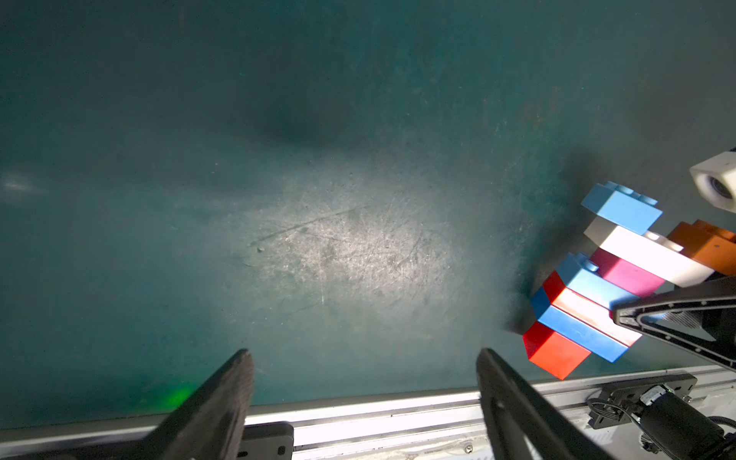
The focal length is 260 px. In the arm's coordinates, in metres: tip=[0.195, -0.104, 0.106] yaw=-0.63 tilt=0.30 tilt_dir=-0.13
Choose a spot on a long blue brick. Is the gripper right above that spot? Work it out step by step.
Long blue brick: pixel (576, 269)
Going straight down, the gripper lands at: (329, 256)
Offset right in the image: about 0.194 m
Offset up in the image: about -0.022 m
Image right, in the arm's axes = (cos(yaw), sin(yaw)) = (cos(-0.63), sin(-0.63)) = (0.808, -0.589)
Image up, in the arm's axes = (-sin(yaw), cos(yaw)) = (0.589, 0.808)
Move = offset right * image right + offset up * image up = 0.194 * (0.808, -0.589) + (-0.022) * (0.589, 0.808) = (0.144, -0.132) m
Target = tip + move = (0.195, -0.104) + (0.144, -0.132) = (0.339, -0.236) m
Length of the move = sqrt(0.144^2 + (-0.132)^2) = 0.195 m
Lined up (within 0.02 m)? 0.195 >= 0.02, so no
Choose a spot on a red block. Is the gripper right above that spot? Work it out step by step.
Red block: pixel (556, 353)
Going straight down, the gripper lands at: (329, 256)
Offset right in the image: about 0.196 m
Offset up in the image: about -0.101 m
Image right, in the arm's axes = (cos(yaw), sin(yaw)) = (cos(-0.63), sin(-0.63)) = (0.808, -0.589)
Image up, in the arm's axes = (-sin(yaw), cos(yaw)) = (0.589, 0.808)
Move = offset right * image right + offset up * image up = 0.196 * (0.808, -0.589) + (-0.101) * (0.589, 0.808) = (0.099, -0.197) m
Target = tip + move = (0.195, -0.104) + (0.099, -0.197) = (0.294, -0.301) m
Length of the move = sqrt(0.099^2 + (-0.197)^2) = 0.220 m
Lined up (within 0.02 m)? 0.220 >= 0.02, so no
